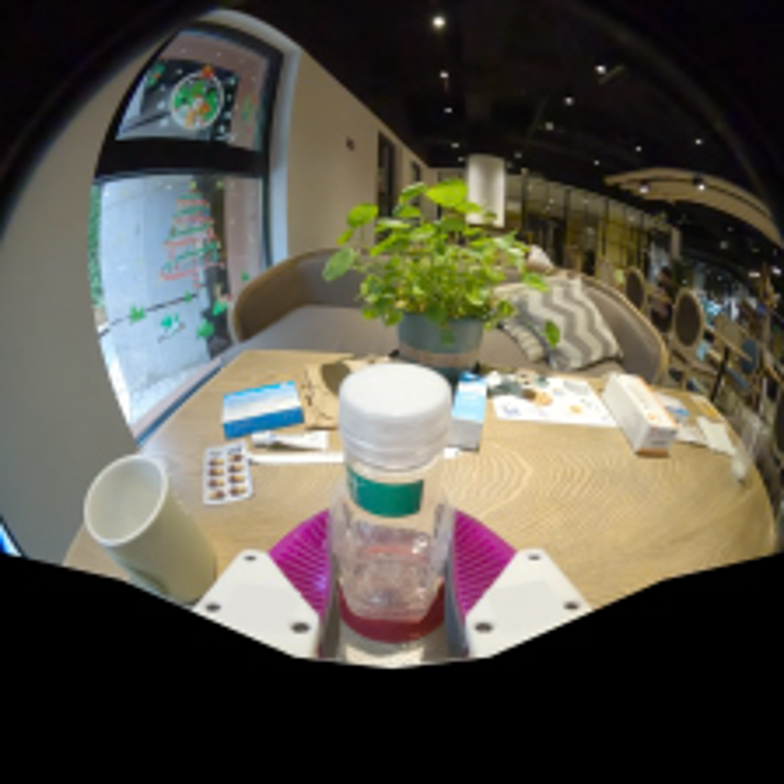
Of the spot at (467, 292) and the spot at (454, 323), the spot at (467, 292) is higher.
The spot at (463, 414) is 4.1 cm above the tabletop.
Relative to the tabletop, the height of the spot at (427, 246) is 20.7 cm.
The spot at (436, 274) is 17.3 cm above the tabletop.
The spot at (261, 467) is 0.0 cm above the tabletop.
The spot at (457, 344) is 7.9 cm above the tabletop.
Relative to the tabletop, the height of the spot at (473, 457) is 0.0 cm.
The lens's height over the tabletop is 22.8 cm.
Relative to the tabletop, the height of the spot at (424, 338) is 8.3 cm.
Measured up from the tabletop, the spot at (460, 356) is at 5.9 cm.
